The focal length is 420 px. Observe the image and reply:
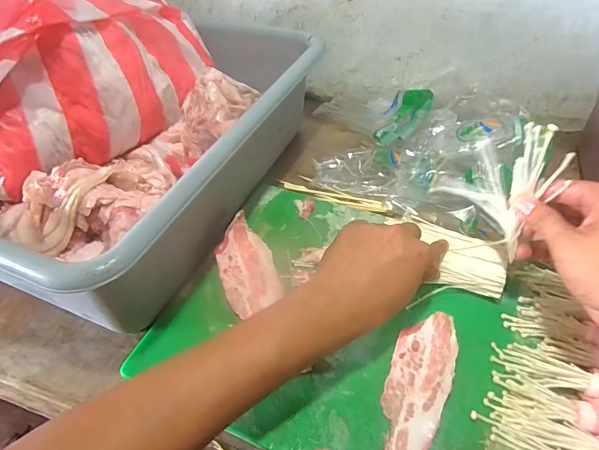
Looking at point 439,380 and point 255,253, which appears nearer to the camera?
point 439,380

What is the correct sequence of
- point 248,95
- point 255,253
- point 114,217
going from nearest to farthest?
point 114,217 < point 255,253 < point 248,95

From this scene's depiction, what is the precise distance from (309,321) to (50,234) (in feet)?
0.96

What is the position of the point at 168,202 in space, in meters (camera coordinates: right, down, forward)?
(-0.114, -0.019, 0.355)

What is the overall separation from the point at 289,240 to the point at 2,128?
32.0 centimetres

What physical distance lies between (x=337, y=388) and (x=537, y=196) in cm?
24.6

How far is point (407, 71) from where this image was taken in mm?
711

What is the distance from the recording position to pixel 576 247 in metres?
0.32

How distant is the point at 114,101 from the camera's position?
455mm

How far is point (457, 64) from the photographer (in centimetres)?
67.6

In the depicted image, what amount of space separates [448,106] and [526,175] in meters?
0.34

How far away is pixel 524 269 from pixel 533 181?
0.13 m

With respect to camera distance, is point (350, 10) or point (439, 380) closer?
point (439, 380)

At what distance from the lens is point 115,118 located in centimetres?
46.6

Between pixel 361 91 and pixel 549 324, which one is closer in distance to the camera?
pixel 549 324

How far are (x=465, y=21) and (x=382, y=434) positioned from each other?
58.6 cm

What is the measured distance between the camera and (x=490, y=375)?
0.38m

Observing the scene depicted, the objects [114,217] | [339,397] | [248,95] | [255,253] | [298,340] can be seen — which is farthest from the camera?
[248,95]

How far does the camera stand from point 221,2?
2.392 feet

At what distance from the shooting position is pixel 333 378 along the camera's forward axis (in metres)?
0.38

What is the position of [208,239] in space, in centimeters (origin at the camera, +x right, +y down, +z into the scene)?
(-11.0, 1.7, 48.9)

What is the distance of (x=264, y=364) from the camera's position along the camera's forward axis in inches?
11.75

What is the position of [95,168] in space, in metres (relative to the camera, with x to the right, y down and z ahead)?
(-0.227, -0.062, 0.452)
